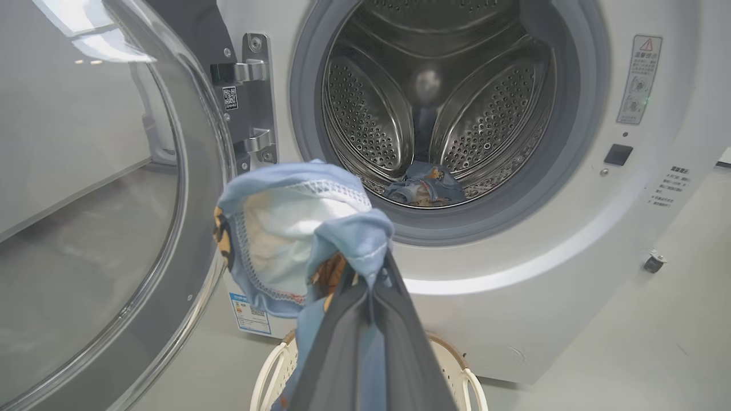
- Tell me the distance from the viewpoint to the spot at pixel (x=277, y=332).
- 49.1 centimeters
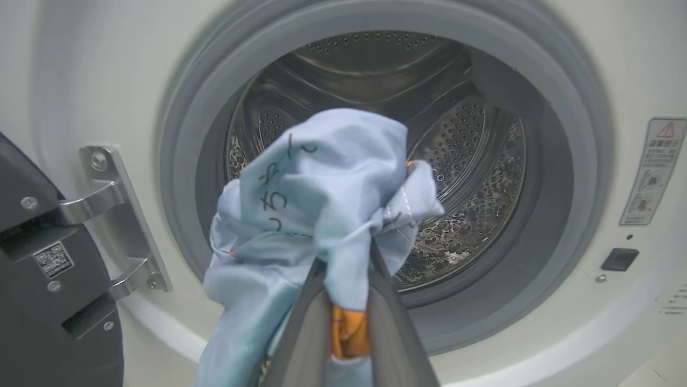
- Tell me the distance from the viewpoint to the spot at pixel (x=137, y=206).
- 20.5 centimeters
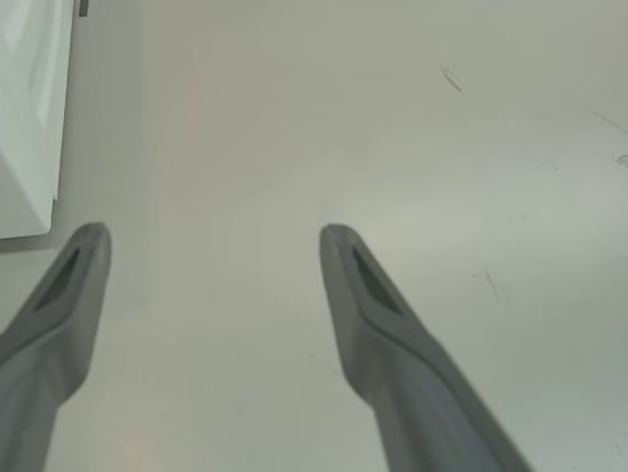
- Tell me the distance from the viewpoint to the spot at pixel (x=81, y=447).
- 40.3 centimeters
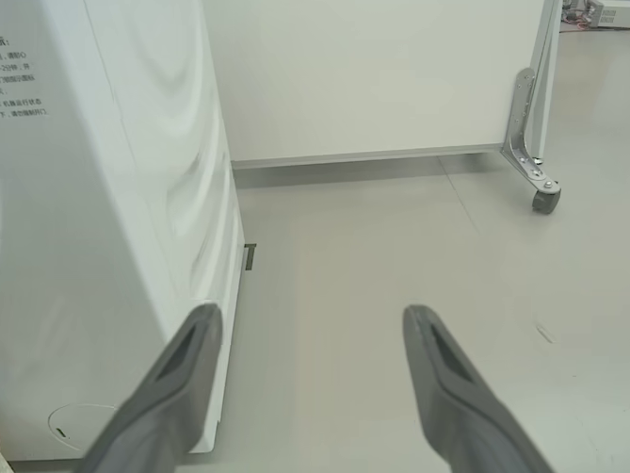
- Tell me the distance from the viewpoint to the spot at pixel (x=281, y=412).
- 59.3 centimeters
